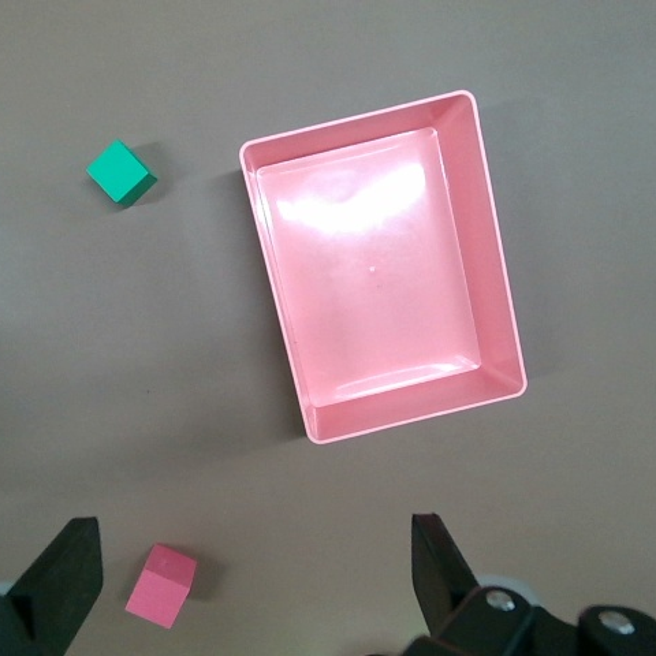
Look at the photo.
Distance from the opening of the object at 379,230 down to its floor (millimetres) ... 90 millimetres
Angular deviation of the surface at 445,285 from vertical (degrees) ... 89°
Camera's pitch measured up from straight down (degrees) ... 10°
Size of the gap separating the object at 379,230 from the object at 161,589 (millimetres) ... 238 millimetres
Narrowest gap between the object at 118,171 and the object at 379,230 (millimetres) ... 101 millimetres
